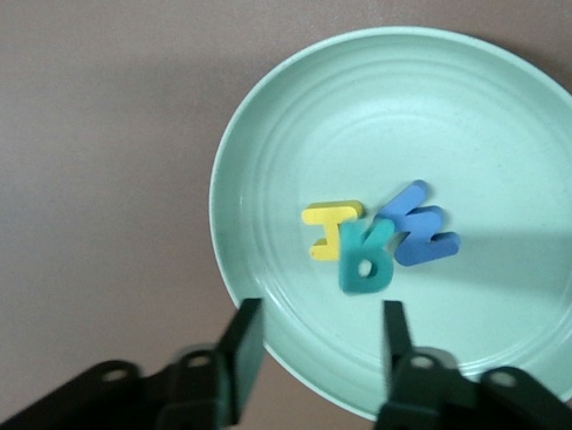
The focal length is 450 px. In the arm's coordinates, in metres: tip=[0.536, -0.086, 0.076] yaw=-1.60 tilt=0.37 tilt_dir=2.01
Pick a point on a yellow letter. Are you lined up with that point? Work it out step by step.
Yellow letter: at (330, 229)
Spot straight below the gripper: (373, 258)
Offset right in the picture ≈ -0.023 m
Offset up in the picture ≈ 0.011 m
Picture right, in the arm's axes = (cos(yaw), sin(yaw)) = (cos(-1.60), sin(-1.60)) = (-0.029, -1.000)
Picture up, in the arm's axes = (-sin(yaw), cos(yaw)) = (1.000, -0.029)
Move = offset right * picture right + offset up * picture up = -0.023 * (-0.029, -1.000) + 0.011 * (1.000, -0.029) = (0.012, 0.023) m
New position = tip + move = (0.536, -0.086) + (0.012, 0.023) = (0.548, -0.063) m
Length of the move = sqrt(0.012^2 + 0.023^2) = 0.026 m
Lined up (within 0.02 m)? 0.026 >= 0.02, so no
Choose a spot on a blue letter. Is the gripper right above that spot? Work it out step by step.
Blue letter: at (418, 227)
Spot straight below the gripper: (373, 258)
Offset right in the picture ≈ 0.022 m
Offset up in the picture ≈ 0.018 m
Picture right, in the arm's axes = (cos(yaw), sin(yaw)) = (cos(-1.60), sin(-1.60)) = (-0.029, -1.000)
Picture up, in the arm's axes = (-sin(yaw), cos(yaw)) = (1.000, -0.029)
Move = offset right * picture right + offset up * picture up = 0.022 * (-0.029, -1.000) + 0.018 * (1.000, -0.029) = (0.017, -0.023) m
New position = tip + move = (0.536, -0.086) + (0.017, -0.023) = (0.553, -0.109) m
Length of the move = sqrt(0.017^2 + (-0.023)^2) = 0.029 m
Lined up (within 0.02 m)? 0.029 >= 0.02, so no
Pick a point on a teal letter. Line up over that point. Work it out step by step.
Teal letter: at (366, 263)
Spot straight below the gripper: (373, 258)
Offset right in the picture ≈ -0.005 m
Offset up in the picture ≈ -0.006 m
Picture right, in the arm's axes = (cos(yaw), sin(yaw)) = (cos(-1.60), sin(-1.60)) = (-0.029, -1.000)
Picture up, in the arm's axes = (-sin(yaw), cos(yaw)) = (1.000, -0.029)
Move = offset right * picture right + offset up * picture up = -0.005 * (-0.029, -1.000) + (-0.006) * (1.000, -0.029) = (-0.006, 0.005) m
New position = tip + move = (0.536, -0.086) + (-0.006, 0.005) = (0.530, -0.081) m
Length of the move = sqrt((-0.006)^2 + 0.005^2) = 0.008 m
Lined up to begin with (within 0.02 m)? 0.008 < 0.02, so yes
